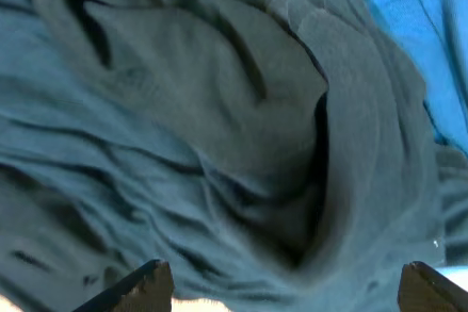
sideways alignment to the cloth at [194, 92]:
left by 37 millimeters
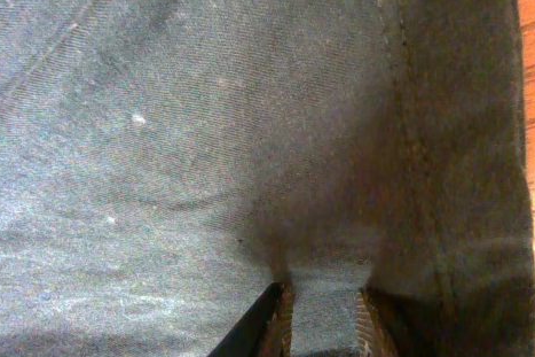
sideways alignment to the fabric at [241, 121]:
left by 18 millimeters
